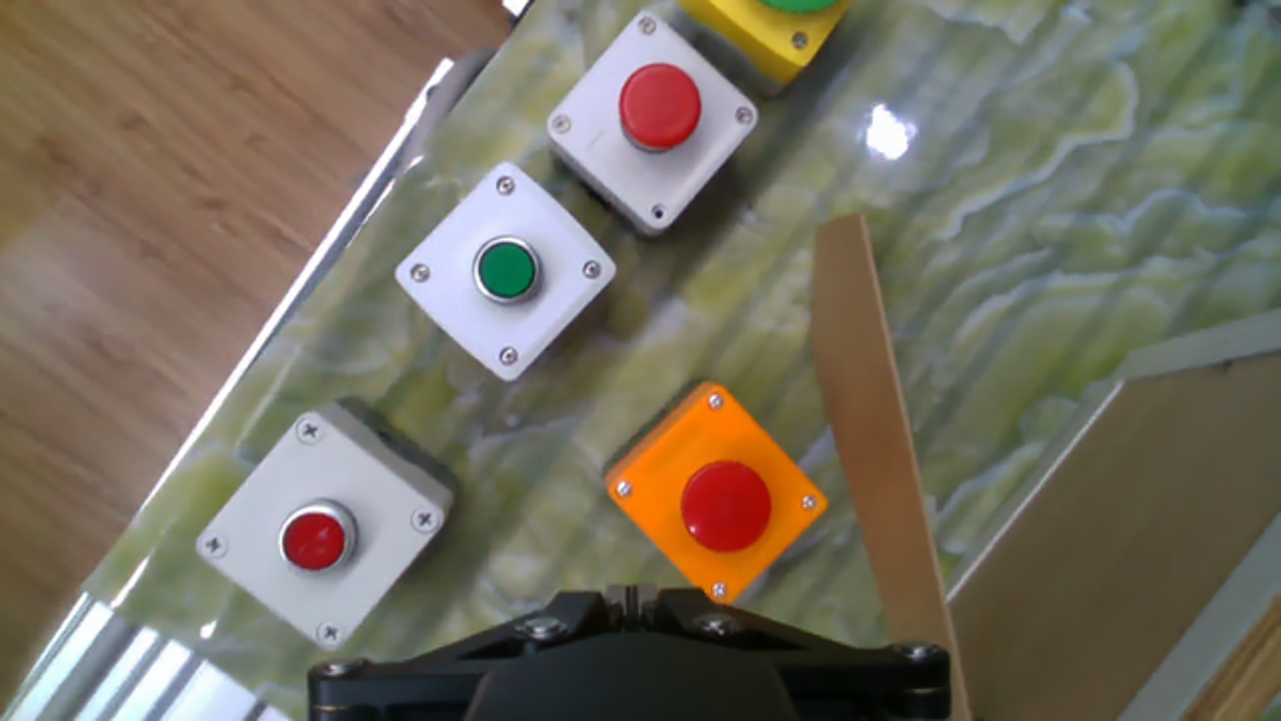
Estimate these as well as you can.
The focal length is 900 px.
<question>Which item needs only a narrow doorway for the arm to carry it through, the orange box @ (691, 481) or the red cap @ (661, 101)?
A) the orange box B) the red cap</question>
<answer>B) the red cap</answer>
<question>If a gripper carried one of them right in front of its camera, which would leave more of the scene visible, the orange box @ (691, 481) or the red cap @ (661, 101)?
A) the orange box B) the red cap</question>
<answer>B) the red cap</answer>
